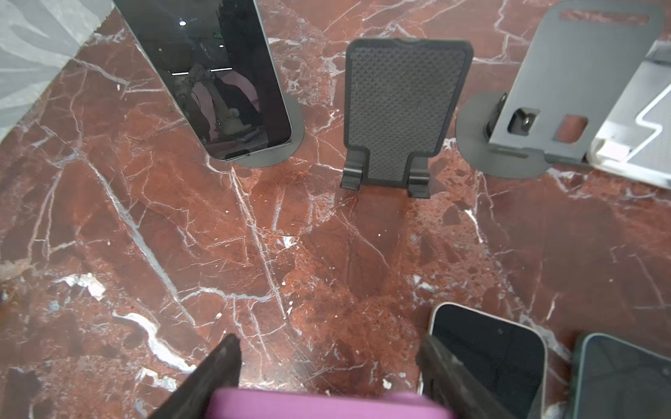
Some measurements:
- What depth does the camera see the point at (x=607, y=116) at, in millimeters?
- 147 mm
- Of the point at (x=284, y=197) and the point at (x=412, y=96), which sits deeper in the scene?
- the point at (x=284, y=197)
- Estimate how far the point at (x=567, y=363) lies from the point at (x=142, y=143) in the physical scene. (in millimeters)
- 411 mm
